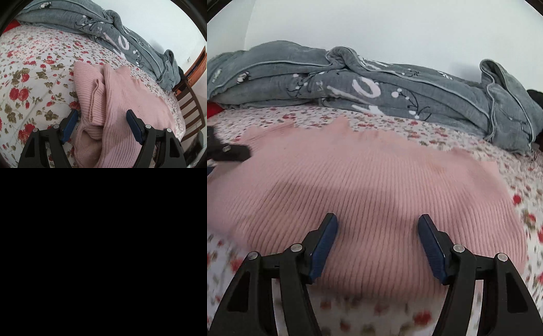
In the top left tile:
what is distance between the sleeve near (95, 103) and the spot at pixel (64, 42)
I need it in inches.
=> 10.8in
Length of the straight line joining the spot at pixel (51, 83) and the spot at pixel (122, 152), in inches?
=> 6.0in
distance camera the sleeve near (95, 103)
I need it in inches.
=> 4.1in
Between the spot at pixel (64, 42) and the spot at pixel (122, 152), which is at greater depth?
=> the spot at pixel (64, 42)
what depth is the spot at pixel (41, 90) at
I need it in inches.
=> 4.0in
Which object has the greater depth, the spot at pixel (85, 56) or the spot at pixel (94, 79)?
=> the spot at pixel (85, 56)
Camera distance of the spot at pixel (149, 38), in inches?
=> 24.0in
